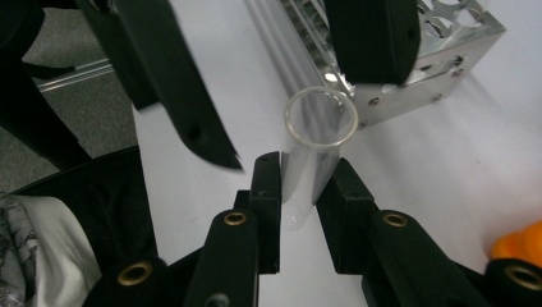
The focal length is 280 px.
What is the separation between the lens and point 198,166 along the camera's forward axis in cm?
23.3

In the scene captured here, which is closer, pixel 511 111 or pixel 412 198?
pixel 412 198

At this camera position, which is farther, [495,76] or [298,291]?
[495,76]

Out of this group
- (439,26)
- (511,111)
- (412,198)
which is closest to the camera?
(439,26)

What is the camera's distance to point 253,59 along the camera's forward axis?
277mm

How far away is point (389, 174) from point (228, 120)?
14.3 cm

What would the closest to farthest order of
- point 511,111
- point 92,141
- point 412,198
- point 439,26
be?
point 439,26, point 412,198, point 511,111, point 92,141

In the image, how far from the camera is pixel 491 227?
0.198m

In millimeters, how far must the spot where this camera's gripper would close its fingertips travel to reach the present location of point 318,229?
108

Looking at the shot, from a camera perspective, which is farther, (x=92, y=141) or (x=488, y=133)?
(x=92, y=141)

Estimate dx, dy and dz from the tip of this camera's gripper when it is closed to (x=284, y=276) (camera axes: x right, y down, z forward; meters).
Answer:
(0.001, 0.078, 0.082)

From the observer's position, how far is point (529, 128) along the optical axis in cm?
22.7

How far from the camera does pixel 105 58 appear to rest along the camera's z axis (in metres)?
1.212

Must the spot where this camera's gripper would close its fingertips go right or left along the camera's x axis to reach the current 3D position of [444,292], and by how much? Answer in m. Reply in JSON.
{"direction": "right", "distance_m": 0.021}

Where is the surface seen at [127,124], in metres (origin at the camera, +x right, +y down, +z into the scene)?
(-0.548, -0.114, 1.060)

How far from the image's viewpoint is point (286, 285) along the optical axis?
0.192 m

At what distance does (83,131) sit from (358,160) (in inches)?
45.28

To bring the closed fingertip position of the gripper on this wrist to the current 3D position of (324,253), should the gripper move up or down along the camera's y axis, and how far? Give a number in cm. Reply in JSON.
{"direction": "down", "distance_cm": 6.3}

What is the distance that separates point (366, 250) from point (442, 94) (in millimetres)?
214

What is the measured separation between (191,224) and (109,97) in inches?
43.92

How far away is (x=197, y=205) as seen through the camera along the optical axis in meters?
0.220

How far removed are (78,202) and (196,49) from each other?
235mm

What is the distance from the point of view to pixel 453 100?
0.797 feet

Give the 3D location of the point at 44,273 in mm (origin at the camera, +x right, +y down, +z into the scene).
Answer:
(-214, 113, 261)

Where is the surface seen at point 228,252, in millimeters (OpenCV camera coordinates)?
(-9, 20, 58)

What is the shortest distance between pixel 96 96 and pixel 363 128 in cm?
120.4

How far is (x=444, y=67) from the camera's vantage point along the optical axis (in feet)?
0.658
